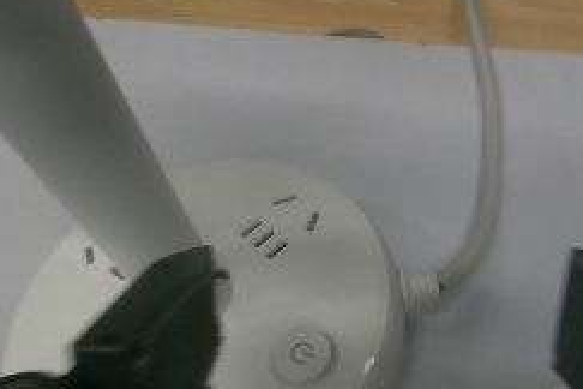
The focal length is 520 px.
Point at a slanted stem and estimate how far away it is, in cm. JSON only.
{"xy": [53, 99], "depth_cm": 8.8}
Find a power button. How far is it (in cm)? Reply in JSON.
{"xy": [303, 354], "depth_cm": 13.5}
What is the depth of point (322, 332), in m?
0.138
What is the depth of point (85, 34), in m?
0.088
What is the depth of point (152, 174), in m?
0.110
